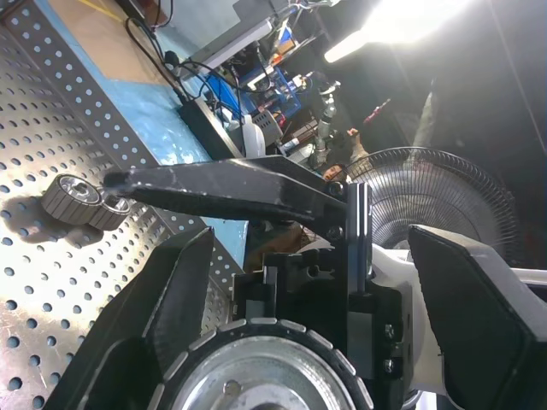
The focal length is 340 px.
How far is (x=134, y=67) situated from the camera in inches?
24.83

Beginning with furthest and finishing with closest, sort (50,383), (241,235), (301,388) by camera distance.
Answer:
(241,235), (50,383), (301,388)

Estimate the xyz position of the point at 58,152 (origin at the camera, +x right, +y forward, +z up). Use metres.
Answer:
(-0.185, 0.287, 0.047)

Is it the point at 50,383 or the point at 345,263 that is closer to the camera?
the point at 345,263

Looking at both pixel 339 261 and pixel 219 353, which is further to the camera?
pixel 339 261

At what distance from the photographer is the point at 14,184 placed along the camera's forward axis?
226mm

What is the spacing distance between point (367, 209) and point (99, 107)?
0.34m

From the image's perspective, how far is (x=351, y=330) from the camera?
0.348 feet

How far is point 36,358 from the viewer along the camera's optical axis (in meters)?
0.18

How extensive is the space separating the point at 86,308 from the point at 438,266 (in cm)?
22.0

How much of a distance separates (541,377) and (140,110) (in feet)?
1.85

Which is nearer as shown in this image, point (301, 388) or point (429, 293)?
point (301, 388)

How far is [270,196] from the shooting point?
0.347 ft

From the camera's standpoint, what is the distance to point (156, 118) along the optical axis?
1.878ft

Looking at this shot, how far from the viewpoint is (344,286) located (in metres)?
0.12

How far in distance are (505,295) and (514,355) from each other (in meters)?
0.01

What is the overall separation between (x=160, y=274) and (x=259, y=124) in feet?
3.60

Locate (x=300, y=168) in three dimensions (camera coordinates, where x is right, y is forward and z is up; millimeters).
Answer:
(10, 127, 14)

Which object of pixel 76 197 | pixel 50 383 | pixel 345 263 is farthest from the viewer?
pixel 76 197

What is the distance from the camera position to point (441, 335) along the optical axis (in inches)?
3.40

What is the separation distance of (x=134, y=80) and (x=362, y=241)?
1.942 feet

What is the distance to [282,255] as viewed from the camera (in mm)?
126

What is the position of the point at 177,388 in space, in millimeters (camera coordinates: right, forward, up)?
(-18, 62, -34)
